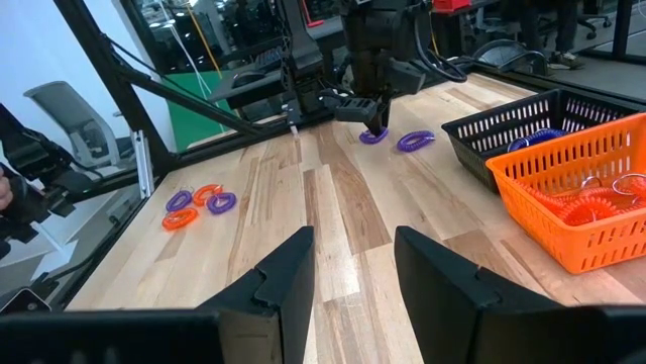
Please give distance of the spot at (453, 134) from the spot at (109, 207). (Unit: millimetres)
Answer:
About 3501mm.
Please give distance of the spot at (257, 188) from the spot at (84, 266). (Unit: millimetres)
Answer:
About 272mm.
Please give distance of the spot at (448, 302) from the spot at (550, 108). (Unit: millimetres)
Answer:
About 426mm.
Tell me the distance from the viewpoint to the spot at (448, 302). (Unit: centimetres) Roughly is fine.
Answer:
About 7cm.
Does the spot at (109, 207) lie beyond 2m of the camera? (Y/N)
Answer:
Y.
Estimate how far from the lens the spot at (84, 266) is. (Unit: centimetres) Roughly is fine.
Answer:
About 47cm.
